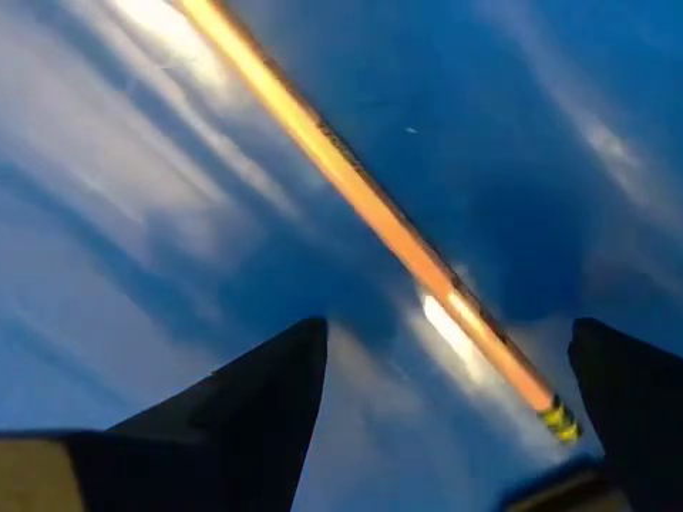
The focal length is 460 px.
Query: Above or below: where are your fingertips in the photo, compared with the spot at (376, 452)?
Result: above
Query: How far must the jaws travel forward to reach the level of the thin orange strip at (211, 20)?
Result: 0.9 centimetres
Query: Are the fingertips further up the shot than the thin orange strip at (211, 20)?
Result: no
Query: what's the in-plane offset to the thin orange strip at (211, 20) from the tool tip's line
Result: 5.1 centimetres to the left and 6.8 centimetres up
